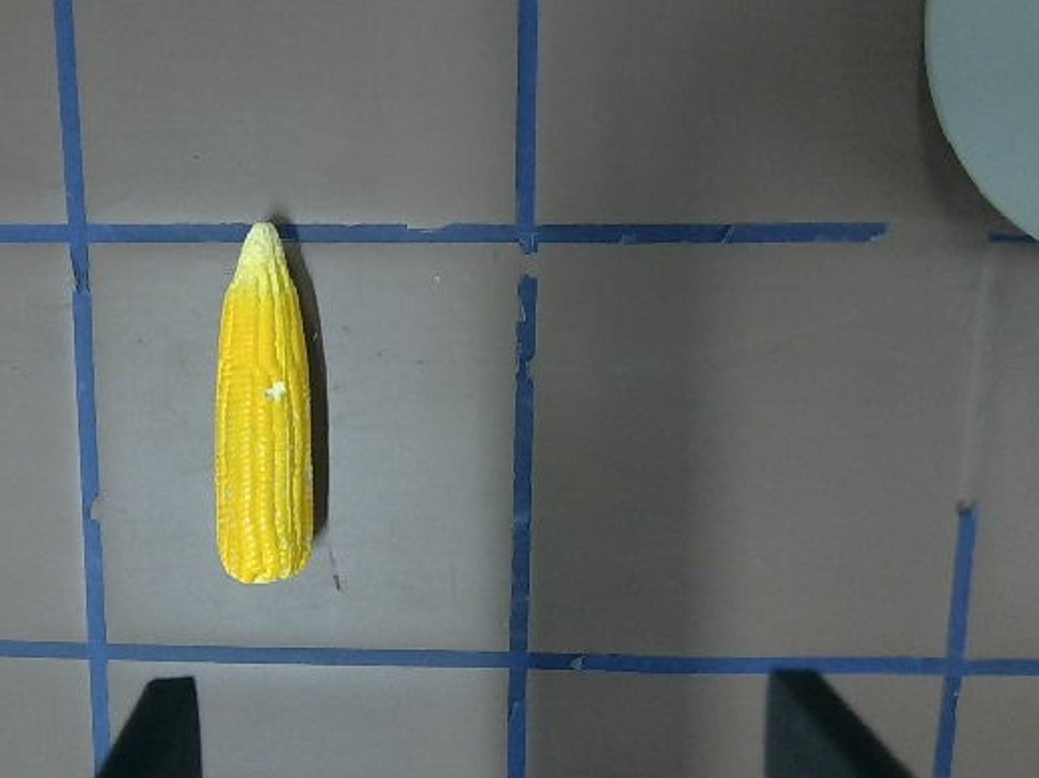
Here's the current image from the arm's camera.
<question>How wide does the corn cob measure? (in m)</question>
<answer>0.048 m</answer>
